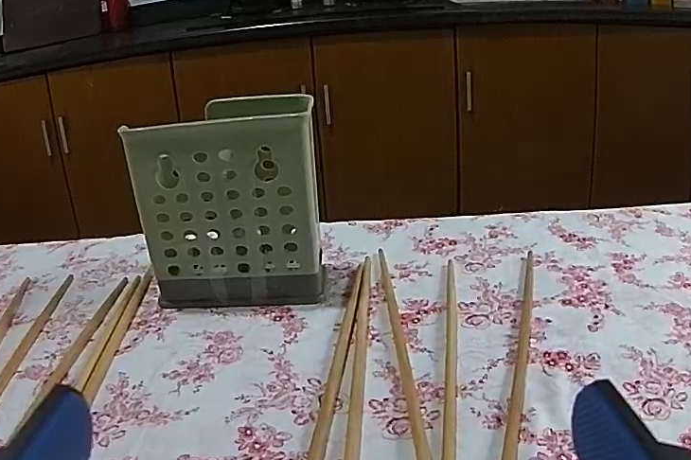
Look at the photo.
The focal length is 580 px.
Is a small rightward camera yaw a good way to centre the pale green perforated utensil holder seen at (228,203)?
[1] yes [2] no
2
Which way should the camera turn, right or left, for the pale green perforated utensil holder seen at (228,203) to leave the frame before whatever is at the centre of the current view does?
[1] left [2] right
2
